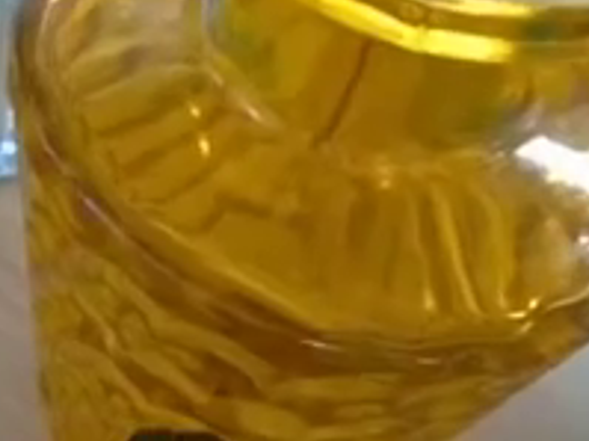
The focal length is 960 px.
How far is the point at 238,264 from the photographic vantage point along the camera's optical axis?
9.4cm

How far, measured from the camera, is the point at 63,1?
0.102 m

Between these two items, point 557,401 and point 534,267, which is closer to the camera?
point 534,267

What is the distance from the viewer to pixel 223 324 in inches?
3.80

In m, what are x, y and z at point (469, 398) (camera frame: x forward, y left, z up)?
(0.108, -0.018, -0.019)

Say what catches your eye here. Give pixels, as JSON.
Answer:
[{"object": "ribbed amber-yellow glass vase", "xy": [347, 155]}]

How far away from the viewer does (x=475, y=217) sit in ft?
0.329

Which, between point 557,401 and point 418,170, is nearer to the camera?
point 418,170

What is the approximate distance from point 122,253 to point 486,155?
0.037 m

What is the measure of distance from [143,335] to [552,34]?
5.0 centimetres

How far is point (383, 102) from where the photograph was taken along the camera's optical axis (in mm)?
91

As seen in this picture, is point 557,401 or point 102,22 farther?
point 557,401

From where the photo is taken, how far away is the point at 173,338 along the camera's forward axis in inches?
4.02

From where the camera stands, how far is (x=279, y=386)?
0.102m

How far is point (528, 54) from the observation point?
0.085 meters

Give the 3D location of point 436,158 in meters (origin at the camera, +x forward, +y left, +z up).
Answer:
(0.099, -0.013, 0.006)
